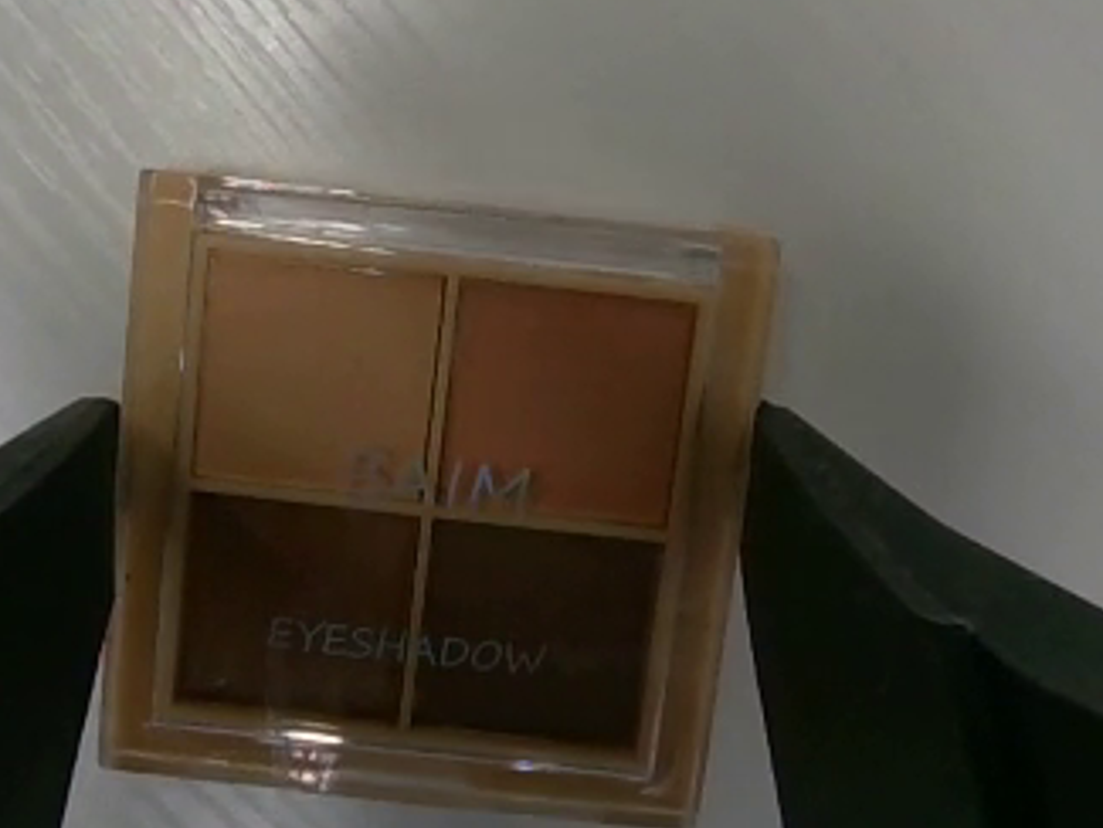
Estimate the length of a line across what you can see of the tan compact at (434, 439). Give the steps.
Physical size ≈ 6.1 cm
Edges: (396, 794), (460, 208)
Size in pixels = sqrt((460 - 396)^2 + (794 - 208)^2) = 589 px
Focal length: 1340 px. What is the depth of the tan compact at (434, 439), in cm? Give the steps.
Depth = focal length * physical size / size in pixels = 1340 * 6.1 / 589 = 13.9 cm
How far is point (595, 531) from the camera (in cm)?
13.4
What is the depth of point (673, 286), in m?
0.133
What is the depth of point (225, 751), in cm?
13.6
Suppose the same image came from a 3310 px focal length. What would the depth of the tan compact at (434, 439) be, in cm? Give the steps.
Depth = focal length * physical size / size in pixels = 3310 * 6.1 / 589 = 34.3 cm
